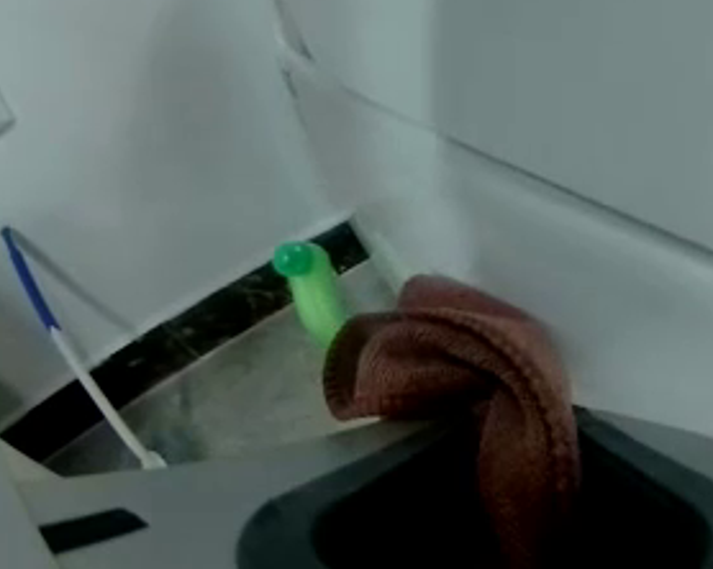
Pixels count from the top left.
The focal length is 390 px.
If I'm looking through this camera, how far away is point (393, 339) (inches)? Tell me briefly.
In camera coordinates, point (393, 339) has a depth of 4.5 in.
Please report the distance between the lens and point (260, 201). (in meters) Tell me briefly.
The depth of point (260, 201) is 0.516 m.
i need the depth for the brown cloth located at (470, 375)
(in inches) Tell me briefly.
The range from the camera to the brown cloth located at (470, 375) is 3.9 in.
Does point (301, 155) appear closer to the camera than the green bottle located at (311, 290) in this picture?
No
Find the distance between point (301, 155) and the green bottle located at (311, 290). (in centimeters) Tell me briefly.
Measured point to point, point (301, 155) and the green bottle located at (311, 290) are 19.3 cm apart.
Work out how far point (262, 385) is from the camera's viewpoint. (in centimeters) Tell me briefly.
The camera is separated from point (262, 385) by 57.8 cm.
